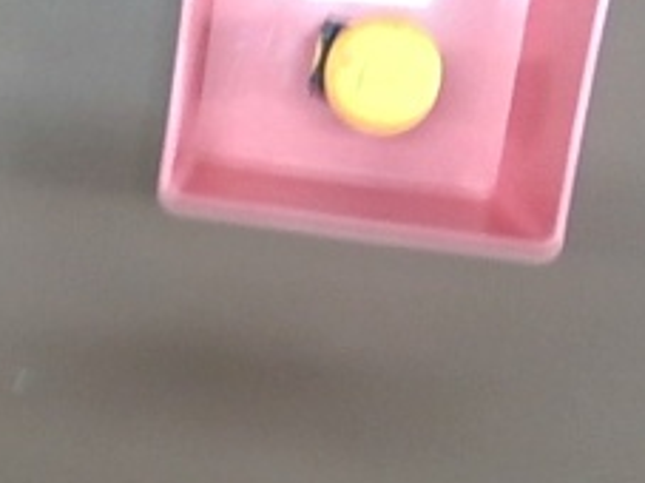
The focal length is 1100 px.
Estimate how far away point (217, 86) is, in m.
0.45
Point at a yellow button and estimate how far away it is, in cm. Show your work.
Pixel: (382, 66)
Edges: (322, 76), (441, 76)
Size in pixels = 441 - 322 = 119 px
True size ≈ 3.9 cm
Distance = focal length × true size / size in pixels = 1100 × 3.9 / 119 = 36.1 cm
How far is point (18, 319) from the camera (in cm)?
47.5
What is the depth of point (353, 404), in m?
0.48
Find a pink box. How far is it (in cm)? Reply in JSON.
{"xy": [475, 180], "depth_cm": 45.6}
